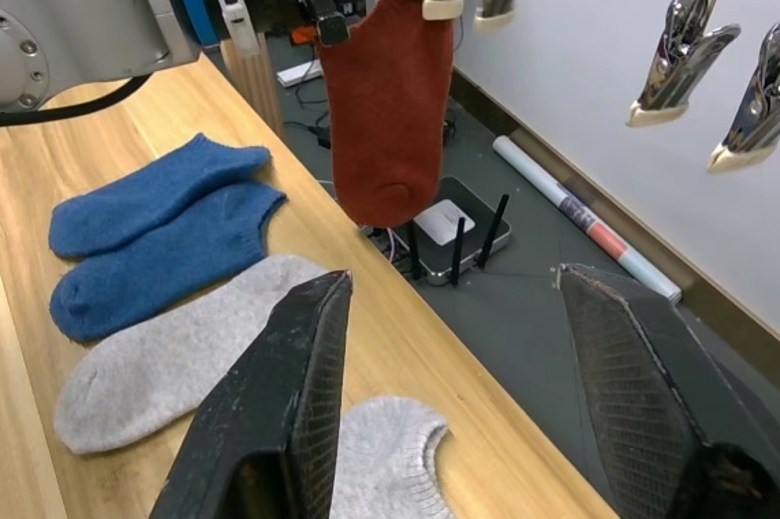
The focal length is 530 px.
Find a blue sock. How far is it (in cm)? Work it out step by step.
Position in the image: (90, 223)
Endpoints: (49, 245), (244, 147)
Span in pixels = √((244 - 49)² + (245 - 147)²) = 218 px
Real span ≈ 17.1 cm
Distance from the camera = focal length · real span / span in pixels = 530 · 17.1 / 218 = 41.6 cm
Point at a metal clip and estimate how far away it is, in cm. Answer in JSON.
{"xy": [776, 99], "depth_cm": 18.7}
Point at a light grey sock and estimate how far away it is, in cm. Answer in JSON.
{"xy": [152, 372], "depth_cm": 33.5}
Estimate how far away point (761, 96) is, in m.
0.190
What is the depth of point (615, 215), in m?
1.225
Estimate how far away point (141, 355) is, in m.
0.343
